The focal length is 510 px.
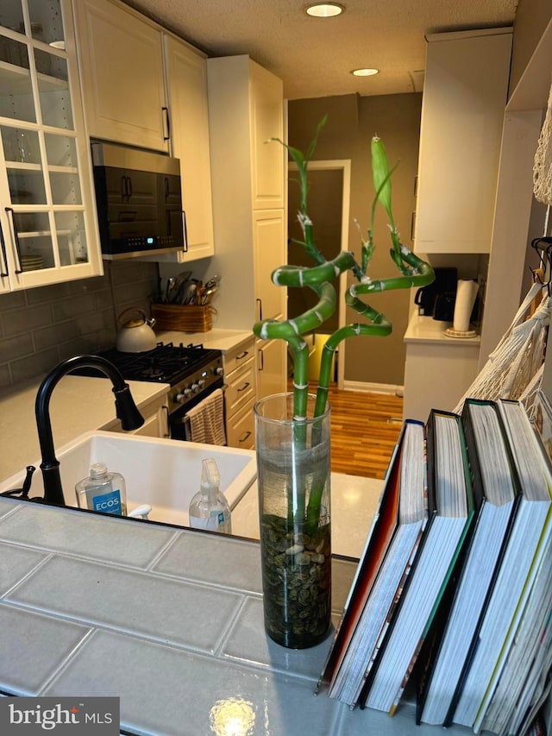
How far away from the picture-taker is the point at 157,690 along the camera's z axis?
56cm

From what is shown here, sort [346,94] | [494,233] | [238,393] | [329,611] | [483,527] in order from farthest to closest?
[346,94] → [238,393] → [494,233] → [329,611] → [483,527]

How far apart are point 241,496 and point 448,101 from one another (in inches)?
96.0

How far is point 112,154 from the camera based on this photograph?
2.16m

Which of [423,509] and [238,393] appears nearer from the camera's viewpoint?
[423,509]

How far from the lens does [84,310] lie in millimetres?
2629

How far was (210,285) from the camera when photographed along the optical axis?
10.4 feet

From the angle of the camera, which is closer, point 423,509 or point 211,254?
point 423,509

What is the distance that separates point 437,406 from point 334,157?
8.05ft

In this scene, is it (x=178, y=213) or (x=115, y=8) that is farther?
(x=178, y=213)

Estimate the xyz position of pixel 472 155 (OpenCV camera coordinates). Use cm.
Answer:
(104, -112, 270)

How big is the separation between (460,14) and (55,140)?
1905mm

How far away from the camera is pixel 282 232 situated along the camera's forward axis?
3627mm

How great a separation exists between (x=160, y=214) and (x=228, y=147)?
0.74 meters

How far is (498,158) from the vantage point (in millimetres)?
2668

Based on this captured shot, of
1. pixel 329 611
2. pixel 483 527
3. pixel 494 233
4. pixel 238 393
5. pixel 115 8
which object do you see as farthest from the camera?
pixel 238 393

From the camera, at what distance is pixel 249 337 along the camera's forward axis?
10.2ft

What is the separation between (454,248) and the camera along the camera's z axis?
2.85 m

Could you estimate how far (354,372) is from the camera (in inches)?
189

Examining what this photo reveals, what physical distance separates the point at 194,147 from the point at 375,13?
1.12 metres

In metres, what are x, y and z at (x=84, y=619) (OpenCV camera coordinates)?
(-0.24, 0.32, 0.65)

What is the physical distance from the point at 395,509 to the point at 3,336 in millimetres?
2098

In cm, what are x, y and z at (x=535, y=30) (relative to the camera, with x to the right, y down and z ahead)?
(84, -110, 166)
